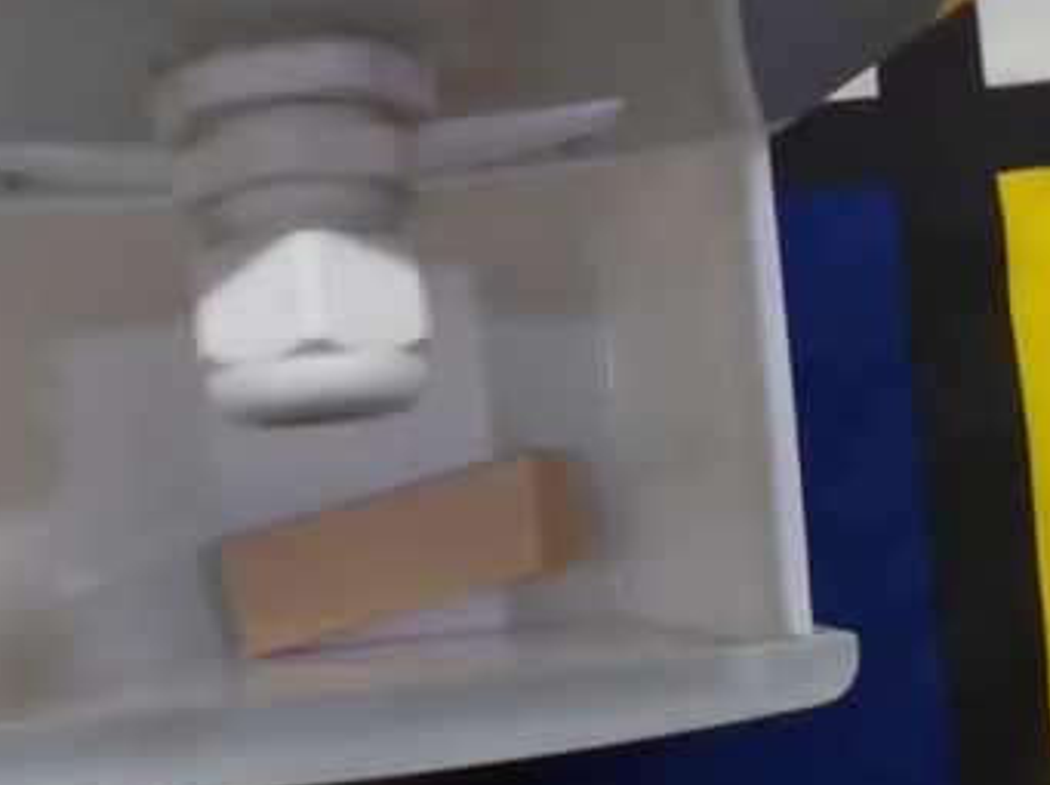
Q1. Find the true width of the tan wooden block at x=401, y=549.
A1. It measures about 27 mm.

